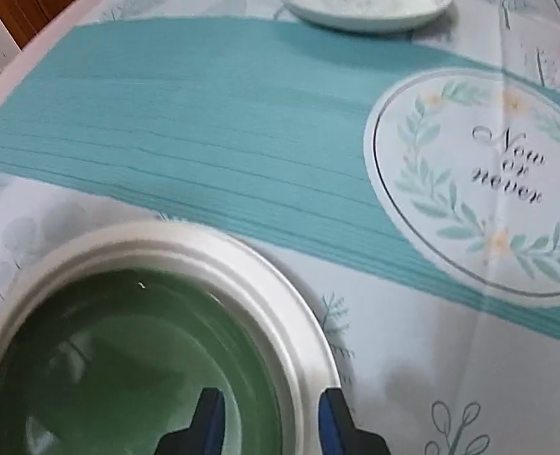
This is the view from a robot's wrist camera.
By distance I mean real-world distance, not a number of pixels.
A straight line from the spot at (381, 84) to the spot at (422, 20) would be 86 millimetres long.
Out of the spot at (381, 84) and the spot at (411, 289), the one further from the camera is the spot at (381, 84).
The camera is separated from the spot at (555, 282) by 198 millimetres.
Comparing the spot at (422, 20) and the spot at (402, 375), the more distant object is the spot at (422, 20).
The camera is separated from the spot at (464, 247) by 215 millimetres.
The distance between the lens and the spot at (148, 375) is 193 millimetres.
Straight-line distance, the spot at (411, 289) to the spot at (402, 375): 48 millimetres.
